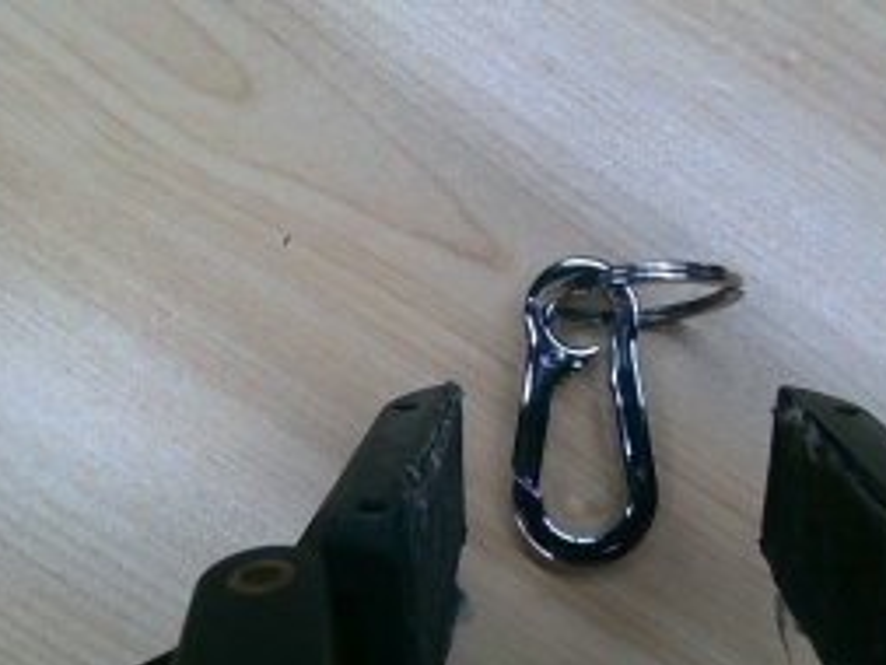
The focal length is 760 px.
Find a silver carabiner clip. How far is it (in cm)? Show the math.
Pixel: (579, 274)
Edge pixels: (584, 260), (584, 565)
Apparent size = 565 - 260 = 305 px
Real size: about 4.9 cm
Depth = focal length * real size / apparent size = 760 * 4.9 / 305 = 12.2 cm
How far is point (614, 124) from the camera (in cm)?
12.7
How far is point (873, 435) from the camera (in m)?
0.086
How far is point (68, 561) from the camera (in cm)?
11.9
